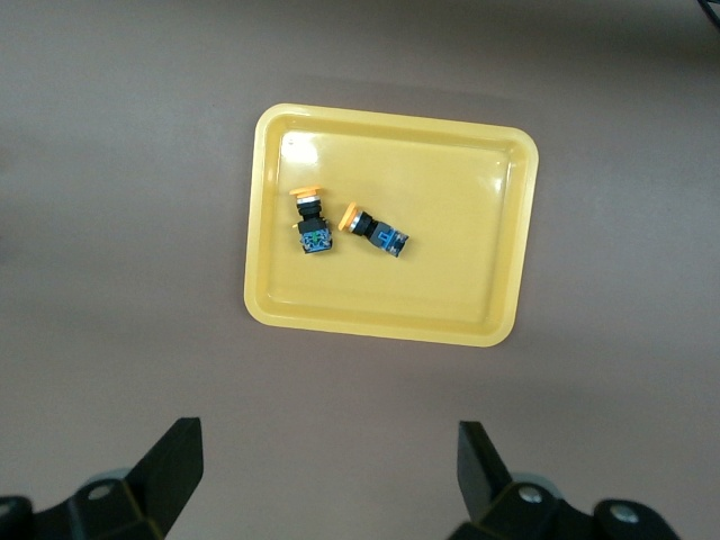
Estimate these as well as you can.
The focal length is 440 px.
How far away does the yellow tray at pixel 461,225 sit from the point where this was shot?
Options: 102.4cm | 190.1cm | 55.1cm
55.1cm
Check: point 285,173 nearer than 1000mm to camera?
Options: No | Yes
Yes
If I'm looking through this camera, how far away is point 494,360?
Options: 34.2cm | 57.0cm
57.0cm
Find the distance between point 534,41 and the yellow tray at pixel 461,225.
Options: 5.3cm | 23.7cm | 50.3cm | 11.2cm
23.7cm
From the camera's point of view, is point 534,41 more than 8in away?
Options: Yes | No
Yes
